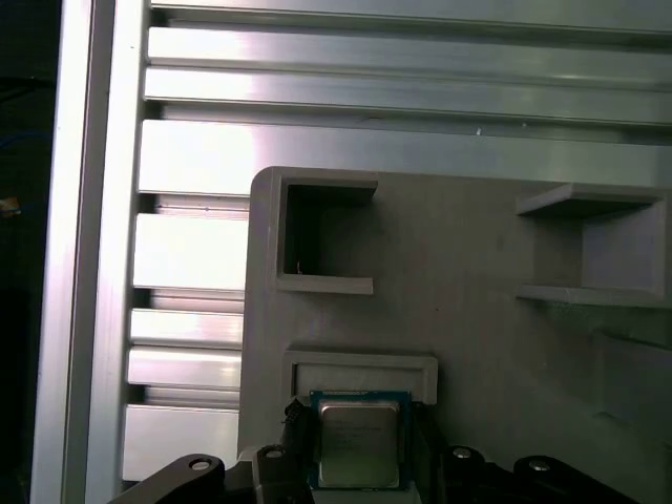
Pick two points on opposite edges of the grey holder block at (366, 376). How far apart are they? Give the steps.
Real span ≈ 5.8 cm
Opposite edges: (282, 374), (436, 379)
Span in pixels = √((436 − 282)² + (379 − 374)²) = 154 px
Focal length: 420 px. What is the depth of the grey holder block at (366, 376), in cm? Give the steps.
Depth = focal length × real span / span in pixels = 420 × 5.8 / 154 = 15.8 cm
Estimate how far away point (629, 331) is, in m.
0.167
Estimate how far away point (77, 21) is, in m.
0.175
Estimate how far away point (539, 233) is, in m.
0.167
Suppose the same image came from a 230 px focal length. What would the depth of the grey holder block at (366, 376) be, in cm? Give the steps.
Depth = focal length × real span / span in pixels = 230 × 5.8 / 154 = 8.7 cm
